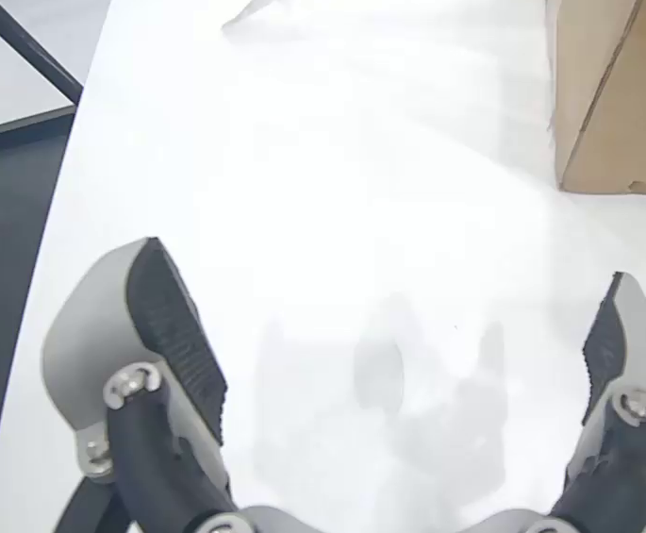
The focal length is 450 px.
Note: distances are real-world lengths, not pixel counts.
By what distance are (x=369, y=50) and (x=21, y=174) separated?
556mm

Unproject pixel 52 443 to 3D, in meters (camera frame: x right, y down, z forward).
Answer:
(-0.144, 0.095, 0.257)

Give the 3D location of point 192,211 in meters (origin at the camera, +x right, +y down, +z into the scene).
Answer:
(-0.080, -0.034, 0.288)

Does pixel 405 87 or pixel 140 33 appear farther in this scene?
pixel 140 33

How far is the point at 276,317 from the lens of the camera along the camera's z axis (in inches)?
9.80

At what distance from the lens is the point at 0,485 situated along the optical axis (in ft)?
0.843

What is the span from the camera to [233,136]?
11.86 inches

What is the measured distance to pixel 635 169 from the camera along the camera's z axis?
19.6 cm

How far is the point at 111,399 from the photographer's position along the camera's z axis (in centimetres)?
8.1

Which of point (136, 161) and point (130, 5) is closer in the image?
point (136, 161)

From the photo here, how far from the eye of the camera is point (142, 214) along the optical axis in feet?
0.972

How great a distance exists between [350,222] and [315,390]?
0.093 meters

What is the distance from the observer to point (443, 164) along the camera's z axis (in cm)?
25.4

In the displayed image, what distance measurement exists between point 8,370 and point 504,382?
542 mm

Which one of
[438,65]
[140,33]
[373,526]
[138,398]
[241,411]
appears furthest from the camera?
[140,33]

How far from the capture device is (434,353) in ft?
0.721

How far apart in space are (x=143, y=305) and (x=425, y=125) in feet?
0.709

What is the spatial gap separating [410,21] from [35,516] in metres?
0.367

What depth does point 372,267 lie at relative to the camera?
24.4 cm

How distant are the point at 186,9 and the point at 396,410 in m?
0.342

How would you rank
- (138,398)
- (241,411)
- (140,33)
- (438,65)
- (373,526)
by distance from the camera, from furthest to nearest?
1. (140,33)
2. (438,65)
3. (241,411)
4. (373,526)
5. (138,398)

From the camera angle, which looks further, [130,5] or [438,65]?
[130,5]

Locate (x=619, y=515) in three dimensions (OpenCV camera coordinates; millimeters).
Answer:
(43, 37, 60)
